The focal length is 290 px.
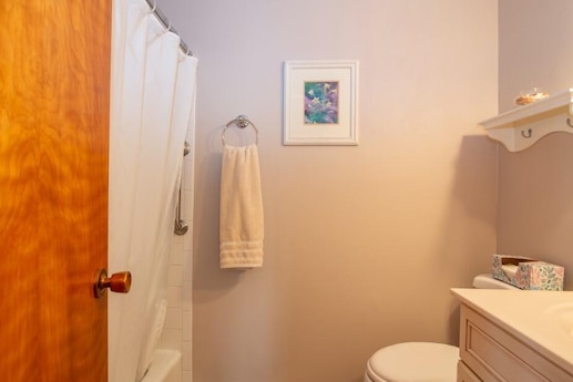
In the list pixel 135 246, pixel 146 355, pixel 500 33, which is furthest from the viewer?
pixel 500 33

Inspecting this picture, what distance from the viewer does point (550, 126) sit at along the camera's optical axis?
44.3 inches

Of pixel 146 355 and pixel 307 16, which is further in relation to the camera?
pixel 307 16

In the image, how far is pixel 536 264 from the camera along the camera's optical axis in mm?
1114

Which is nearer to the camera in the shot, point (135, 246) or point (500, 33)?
point (135, 246)

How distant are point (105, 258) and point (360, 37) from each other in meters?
1.50

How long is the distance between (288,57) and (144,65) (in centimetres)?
76

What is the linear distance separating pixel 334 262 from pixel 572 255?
0.92 meters

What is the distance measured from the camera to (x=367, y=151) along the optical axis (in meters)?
1.51

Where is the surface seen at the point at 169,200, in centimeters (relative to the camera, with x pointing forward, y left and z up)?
(123, 50, -4)

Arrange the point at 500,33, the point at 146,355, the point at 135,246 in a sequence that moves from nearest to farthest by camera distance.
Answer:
the point at 135,246
the point at 146,355
the point at 500,33

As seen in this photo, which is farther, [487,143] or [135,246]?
[487,143]

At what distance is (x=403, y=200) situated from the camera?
1.51 metres

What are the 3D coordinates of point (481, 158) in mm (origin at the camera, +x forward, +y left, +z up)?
(1497, -992, 164)

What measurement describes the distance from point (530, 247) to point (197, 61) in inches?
70.4

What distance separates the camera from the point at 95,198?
58 centimetres

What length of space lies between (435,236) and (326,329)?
73cm

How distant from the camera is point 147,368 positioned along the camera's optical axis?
1.28 metres

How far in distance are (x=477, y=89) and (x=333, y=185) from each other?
2.87 feet

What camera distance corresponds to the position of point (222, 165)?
149 cm

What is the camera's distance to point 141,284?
1.06 meters

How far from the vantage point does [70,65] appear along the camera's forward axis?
503mm

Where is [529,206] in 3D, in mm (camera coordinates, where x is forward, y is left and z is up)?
(1293, -1062, -68)
